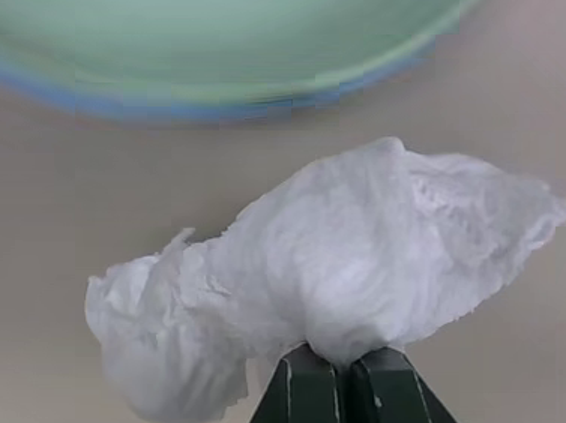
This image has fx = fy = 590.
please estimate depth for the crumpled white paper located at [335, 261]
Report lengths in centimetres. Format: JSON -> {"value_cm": 8.8}
